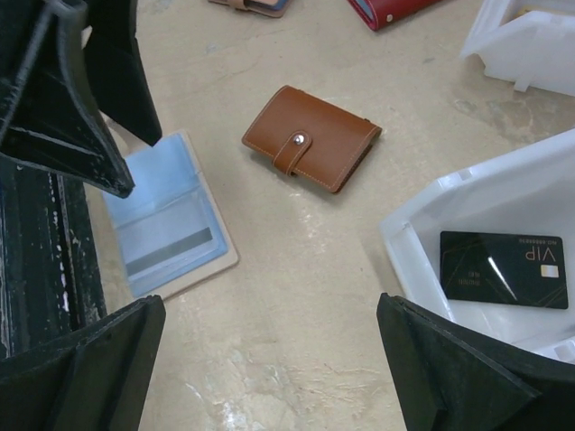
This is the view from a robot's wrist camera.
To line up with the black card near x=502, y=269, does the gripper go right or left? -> right
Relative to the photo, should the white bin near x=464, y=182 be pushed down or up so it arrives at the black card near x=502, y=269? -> down
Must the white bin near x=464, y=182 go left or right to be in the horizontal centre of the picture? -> left
